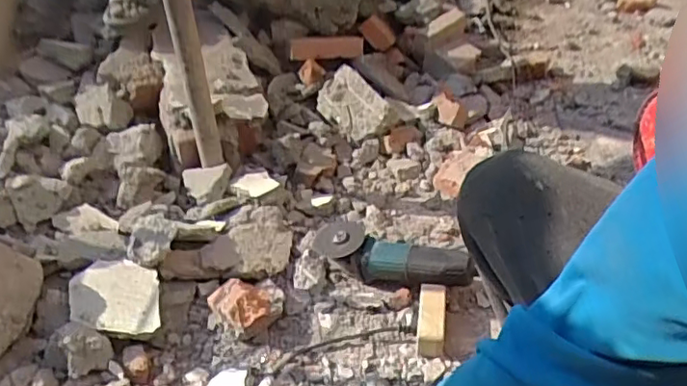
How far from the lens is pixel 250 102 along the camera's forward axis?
1.230 meters

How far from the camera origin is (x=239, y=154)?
1231mm

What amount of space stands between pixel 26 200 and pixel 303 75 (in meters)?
0.655

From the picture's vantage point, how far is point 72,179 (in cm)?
110.1

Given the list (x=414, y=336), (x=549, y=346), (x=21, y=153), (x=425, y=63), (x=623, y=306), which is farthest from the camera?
(x=425, y=63)

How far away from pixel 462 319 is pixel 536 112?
0.655 meters

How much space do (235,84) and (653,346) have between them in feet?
3.472

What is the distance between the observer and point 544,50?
165.4 centimetres

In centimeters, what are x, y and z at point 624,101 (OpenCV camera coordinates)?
(69.4, -22.6, 144.6)

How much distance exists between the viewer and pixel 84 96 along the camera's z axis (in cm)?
125.9

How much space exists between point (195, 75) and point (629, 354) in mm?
868

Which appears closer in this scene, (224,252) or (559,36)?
(224,252)

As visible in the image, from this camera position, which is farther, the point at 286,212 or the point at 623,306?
the point at 286,212

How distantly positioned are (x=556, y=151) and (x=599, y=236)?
97.3 centimetres

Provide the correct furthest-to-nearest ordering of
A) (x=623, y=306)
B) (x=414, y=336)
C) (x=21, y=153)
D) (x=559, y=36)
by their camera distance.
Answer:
(x=559, y=36) → (x=21, y=153) → (x=414, y=336) → (x=623, y=306)

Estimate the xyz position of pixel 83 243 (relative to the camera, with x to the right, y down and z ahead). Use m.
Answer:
(-0.436, 0.084, 1.003)

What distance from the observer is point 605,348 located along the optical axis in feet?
1.201

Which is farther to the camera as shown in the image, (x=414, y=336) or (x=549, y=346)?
(x=414, y=336)

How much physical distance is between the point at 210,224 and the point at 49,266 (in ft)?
0.867

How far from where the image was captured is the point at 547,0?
6.371ft

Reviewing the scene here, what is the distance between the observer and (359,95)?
1325 millimetres

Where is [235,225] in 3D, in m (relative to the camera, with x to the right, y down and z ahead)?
(-0.192, 0.058, 1.061)

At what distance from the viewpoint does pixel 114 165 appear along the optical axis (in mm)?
1174
